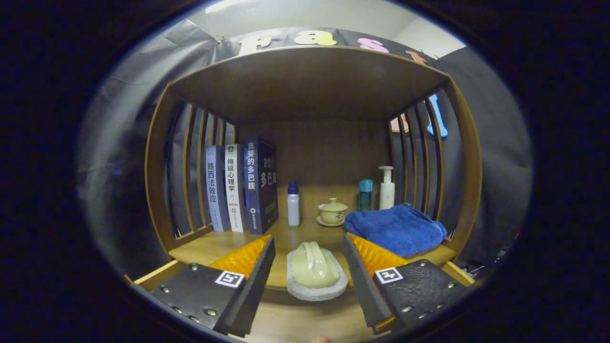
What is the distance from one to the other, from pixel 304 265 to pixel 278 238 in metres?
0.18

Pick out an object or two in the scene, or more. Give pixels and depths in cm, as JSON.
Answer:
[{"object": "teal bottle", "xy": [365, 194], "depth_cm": 40.1}, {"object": "folded blue towel", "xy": [398, 228], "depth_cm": 23.4}, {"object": "small white bottle", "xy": [294, 204], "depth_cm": 39.9}, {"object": "pump bottle", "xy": [387, 188], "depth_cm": 40.0}, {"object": "saucer", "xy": [324, 224], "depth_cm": 39.2}, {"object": "wooden countertop", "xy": [223, 246], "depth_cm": 26.8}]

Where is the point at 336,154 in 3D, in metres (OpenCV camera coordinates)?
(0.092, -0.088, 0.494)

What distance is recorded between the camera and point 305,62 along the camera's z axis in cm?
18.5

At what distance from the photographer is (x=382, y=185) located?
0.41 meters

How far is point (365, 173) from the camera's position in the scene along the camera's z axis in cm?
49.1

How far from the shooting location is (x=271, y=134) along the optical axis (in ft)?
1.64

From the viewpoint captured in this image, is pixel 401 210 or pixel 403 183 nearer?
pixel 401 210

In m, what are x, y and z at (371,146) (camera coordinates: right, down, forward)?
(0.214, -0.119, 0.487)

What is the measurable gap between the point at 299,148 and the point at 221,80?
0.34 meters

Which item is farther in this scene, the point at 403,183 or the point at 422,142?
the point at 403,183

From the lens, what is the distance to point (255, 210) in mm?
343

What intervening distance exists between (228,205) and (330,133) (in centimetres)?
39.4

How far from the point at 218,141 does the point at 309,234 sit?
1.294ft

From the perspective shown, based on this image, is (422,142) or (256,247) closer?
(256,247)

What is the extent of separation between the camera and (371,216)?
0.31 metres

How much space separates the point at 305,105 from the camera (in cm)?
37.6

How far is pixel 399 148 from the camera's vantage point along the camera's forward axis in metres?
0.44
